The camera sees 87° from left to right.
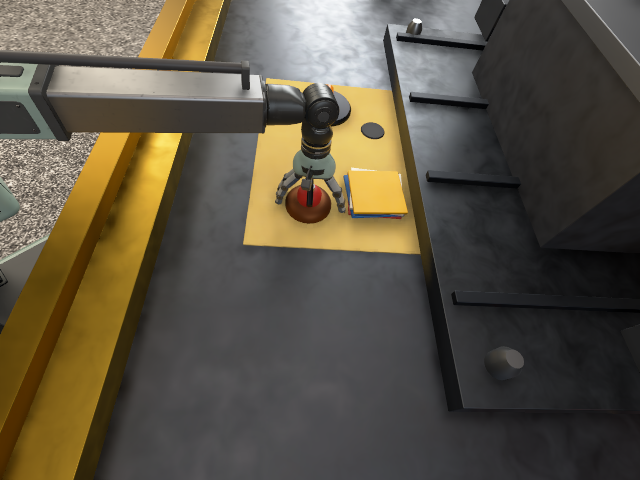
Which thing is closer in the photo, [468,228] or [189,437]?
[189,437]

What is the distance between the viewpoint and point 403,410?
0.60 metres

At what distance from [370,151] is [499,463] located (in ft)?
2.41

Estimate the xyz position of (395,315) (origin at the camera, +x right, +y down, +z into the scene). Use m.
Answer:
(0.154, 0.154, 0.688)

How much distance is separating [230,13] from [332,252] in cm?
103.7

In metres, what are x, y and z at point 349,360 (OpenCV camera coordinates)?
(0.055, 0.226, 0.632)

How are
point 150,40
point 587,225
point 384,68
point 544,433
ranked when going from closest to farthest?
1. point 544,433
2. point 587,225
3. point 150,40
4. point 384,68

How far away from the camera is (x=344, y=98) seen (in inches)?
39.71

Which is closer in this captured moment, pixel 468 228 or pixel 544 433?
pixel 544 433

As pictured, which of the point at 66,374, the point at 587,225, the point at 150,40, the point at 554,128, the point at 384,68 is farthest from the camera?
the point at 384,68

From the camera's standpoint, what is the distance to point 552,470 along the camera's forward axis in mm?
573

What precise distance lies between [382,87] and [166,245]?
82.0 cm

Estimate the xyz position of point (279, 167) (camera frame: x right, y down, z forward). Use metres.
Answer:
(-0.103, -0.185, 0.858)

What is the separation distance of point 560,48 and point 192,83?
29.65 inches

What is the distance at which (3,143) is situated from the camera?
5.935 ft

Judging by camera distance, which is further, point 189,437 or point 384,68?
point 384,68

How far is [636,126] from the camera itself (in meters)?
0.55

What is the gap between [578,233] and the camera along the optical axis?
27.19 inches

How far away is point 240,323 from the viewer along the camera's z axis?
2.119 feet

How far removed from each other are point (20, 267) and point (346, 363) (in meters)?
1.27

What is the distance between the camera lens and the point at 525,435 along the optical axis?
0.60 meters

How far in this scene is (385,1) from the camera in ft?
4.60

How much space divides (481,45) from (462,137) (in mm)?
479
